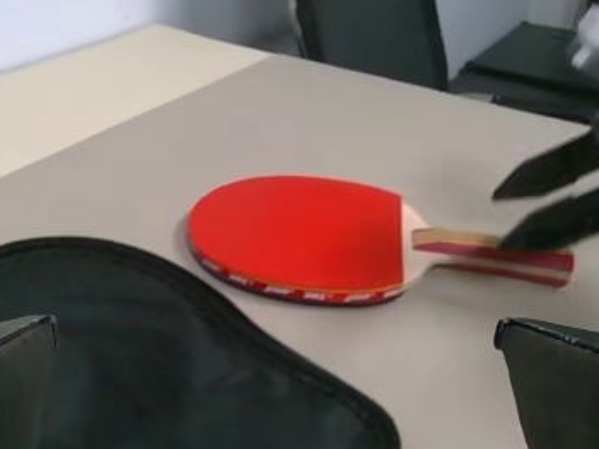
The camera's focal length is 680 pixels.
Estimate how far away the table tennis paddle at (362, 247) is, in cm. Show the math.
Physical span ~ 24.5 cm
Endpoints: (188, 222), (571, 277)
Span in pixels = sqrt((571 - 188)**2 + (277 - 222)**2) = 387 px
Depth = focal length * physical span / span in pixels = 680 * 24.5 / 387 = 43.0 cm
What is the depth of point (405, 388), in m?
0.349
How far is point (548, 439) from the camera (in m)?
0.090
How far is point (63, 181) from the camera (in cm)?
53.0
